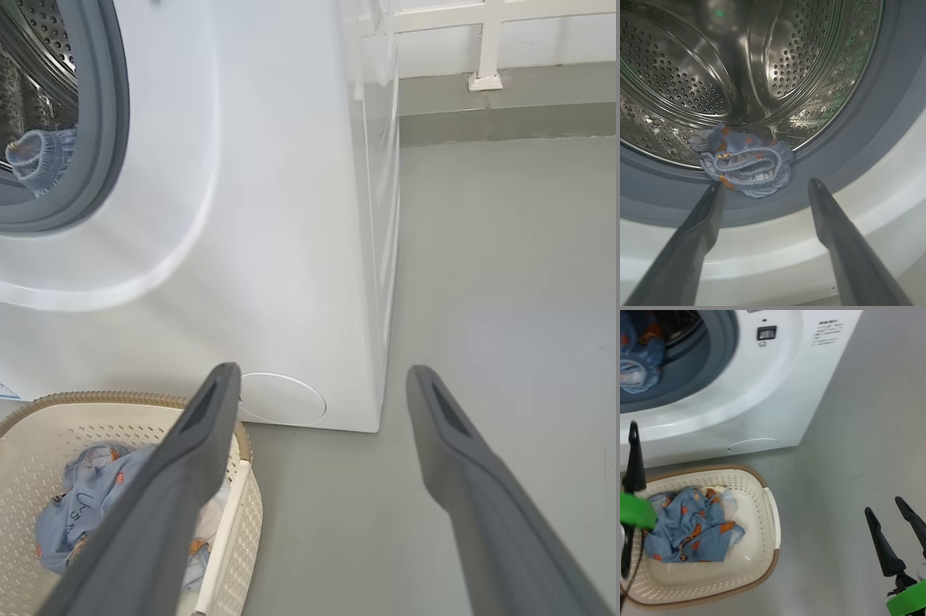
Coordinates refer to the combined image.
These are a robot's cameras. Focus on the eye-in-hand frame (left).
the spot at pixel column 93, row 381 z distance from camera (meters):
0.496
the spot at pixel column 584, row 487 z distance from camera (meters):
0.400
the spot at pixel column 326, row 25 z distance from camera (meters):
0.189
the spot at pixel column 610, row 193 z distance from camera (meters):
0.706
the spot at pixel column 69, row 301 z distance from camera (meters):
0.395
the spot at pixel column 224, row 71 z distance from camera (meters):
0.211
